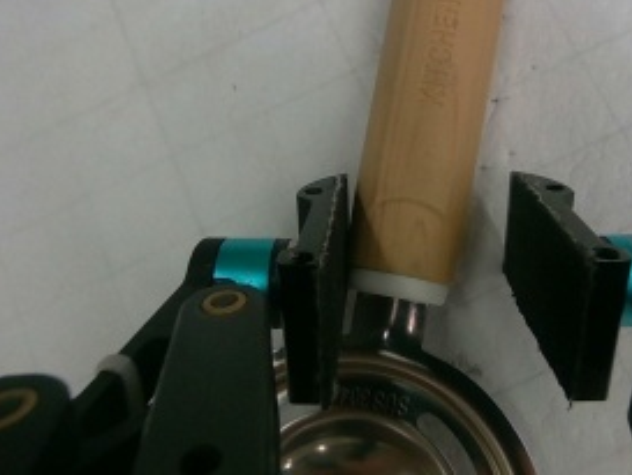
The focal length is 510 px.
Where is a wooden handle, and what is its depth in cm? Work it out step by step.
Pixel: (447, 5)
Edges: (375, 95), (482, 113)
Size in pixels = √((482 − 375)² + (113 − 95)²) = 109 px
True size ≈ 2.1 cm
Distance from the camera = focal length × true size ÷ size in pixels = 510 × 2.1 ÷ 109 = 9.8 cm
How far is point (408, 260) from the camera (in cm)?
8.9
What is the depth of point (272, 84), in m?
0.117
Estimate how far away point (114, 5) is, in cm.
12.4
